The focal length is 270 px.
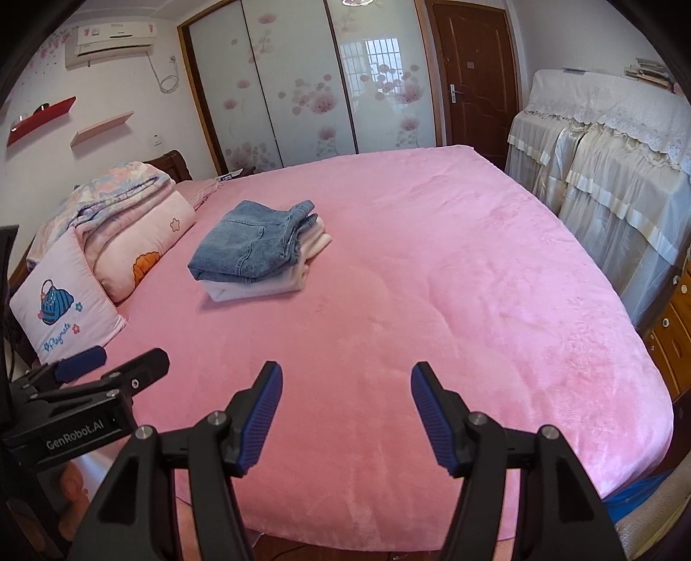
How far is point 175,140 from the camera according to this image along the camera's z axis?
1.587m

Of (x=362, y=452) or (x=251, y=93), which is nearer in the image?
(x=362, y=452)

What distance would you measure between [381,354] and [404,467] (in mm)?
182

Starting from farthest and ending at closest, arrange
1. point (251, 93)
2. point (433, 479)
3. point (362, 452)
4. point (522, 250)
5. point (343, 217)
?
point (251, 93), point (343, 217), point (522, 250), point (362, 452), point (433, 479)

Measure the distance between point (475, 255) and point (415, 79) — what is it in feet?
6.436

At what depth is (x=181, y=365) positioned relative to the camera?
46.3 cm

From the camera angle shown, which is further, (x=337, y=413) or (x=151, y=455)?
(x=337, y=413)

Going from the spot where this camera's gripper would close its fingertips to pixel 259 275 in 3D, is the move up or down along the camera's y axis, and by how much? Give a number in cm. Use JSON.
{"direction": "up", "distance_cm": 8.2}

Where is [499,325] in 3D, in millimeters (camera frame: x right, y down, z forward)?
(262, 47, 400)

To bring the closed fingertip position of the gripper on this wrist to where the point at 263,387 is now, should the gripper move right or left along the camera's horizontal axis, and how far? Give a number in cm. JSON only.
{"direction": "left", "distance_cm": 3.5}

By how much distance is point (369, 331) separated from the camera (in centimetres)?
44.9

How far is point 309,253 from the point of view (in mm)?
637

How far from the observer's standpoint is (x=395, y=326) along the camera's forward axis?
447 mm

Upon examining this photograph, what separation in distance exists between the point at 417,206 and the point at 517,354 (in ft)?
1.905

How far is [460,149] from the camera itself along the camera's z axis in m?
1.279

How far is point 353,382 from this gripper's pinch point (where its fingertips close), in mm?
269

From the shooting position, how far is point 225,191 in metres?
1.474

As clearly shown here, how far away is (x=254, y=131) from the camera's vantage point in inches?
78.39

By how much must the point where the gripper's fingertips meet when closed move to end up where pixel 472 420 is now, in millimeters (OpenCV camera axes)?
(42, 6, -53)

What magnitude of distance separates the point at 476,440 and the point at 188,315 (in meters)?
0.684

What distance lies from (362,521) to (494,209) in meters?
0.824

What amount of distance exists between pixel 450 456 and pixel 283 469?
312 mm

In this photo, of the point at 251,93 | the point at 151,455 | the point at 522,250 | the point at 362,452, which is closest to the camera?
the point at 151,455

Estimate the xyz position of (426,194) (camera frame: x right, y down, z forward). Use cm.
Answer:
(27.6, -35.8, 84.3)

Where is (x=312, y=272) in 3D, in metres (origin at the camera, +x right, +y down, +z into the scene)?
(-0.079, -0.059, 0.609)

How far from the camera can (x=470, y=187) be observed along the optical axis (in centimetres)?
84.1
